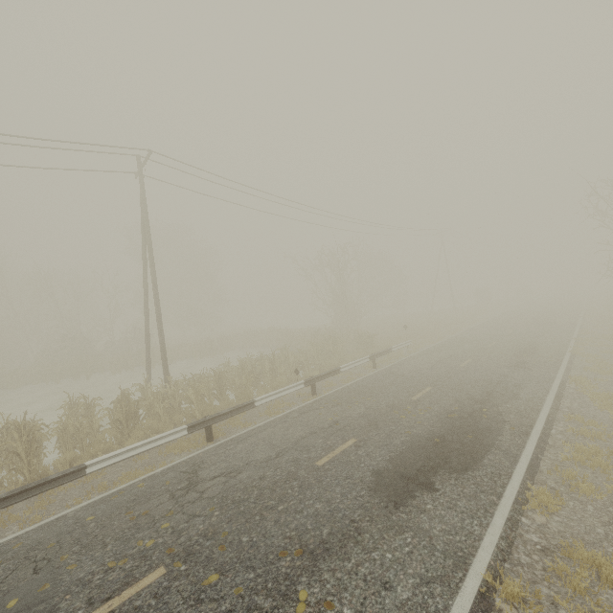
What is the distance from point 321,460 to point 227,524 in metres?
2.62

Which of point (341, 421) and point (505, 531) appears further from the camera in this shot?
point (341, 421)

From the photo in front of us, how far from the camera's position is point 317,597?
13.5 feet

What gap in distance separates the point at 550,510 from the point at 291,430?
632 centimetres

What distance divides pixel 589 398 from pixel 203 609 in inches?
480

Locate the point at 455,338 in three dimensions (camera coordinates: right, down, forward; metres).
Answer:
(10.98, 2.37, 22.59)

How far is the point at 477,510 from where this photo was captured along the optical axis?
17.9ft

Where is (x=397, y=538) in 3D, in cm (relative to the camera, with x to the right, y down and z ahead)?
(147, 376, 496)

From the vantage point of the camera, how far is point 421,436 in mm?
8188

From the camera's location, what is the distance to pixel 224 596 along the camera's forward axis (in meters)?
4.25

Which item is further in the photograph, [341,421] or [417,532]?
[341,421]

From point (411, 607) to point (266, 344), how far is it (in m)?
29.7

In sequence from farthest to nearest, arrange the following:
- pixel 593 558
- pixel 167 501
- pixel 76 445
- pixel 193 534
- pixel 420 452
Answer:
pixel 76 445
pixel 420 452
pixel 167 501
pixel 193 534
pixel 593 558

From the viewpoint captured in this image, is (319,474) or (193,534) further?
(319,474)

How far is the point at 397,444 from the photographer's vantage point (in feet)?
25.8

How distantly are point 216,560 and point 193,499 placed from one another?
195 centimetres

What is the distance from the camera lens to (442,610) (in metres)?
3.84

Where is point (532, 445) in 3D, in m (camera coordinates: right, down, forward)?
(5.41, 3.34, 7.35)

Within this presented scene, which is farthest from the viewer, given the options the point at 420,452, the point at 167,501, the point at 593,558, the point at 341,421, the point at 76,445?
the point at 76,445

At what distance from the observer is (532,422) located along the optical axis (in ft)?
27.8

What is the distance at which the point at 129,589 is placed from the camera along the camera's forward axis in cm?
450

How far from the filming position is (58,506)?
733 cm
